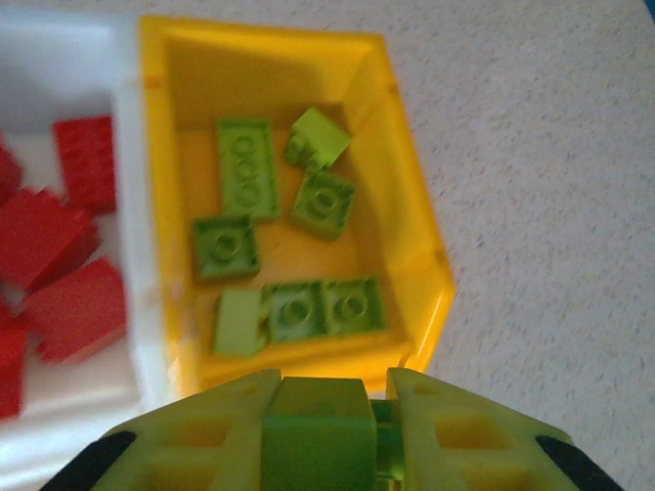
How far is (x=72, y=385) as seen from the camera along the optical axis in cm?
18.8

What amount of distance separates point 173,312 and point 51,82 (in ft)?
0.397

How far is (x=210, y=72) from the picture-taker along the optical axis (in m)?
0.191

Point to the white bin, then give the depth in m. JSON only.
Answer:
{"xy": [138, 307], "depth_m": 0.137}

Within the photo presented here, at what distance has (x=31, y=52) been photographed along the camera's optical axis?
15.8cm

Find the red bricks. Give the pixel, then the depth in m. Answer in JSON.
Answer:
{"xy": [77, 307], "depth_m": 0.172}

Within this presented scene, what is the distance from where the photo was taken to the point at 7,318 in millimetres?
161

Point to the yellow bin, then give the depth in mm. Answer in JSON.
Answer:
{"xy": [415, 246], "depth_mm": 182}

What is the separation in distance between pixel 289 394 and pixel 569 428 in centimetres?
26.4

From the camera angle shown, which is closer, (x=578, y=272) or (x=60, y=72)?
(x=60, y=72)

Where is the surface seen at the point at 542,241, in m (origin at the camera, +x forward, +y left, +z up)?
(0.300, -0.163, 0.002)

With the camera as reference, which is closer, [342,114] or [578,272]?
[342,114]

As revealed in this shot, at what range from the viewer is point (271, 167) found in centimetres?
23.8

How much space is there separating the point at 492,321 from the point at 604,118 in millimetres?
244

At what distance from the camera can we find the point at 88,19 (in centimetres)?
16.2

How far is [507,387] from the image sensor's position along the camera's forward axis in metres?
0.256

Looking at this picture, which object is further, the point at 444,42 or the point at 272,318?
the point at 444,42

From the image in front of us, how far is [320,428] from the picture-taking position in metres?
0.066

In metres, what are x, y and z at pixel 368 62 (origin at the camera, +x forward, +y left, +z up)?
(0.204, -0.021, 0.094)

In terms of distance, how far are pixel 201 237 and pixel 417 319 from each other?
11.6 centimetres
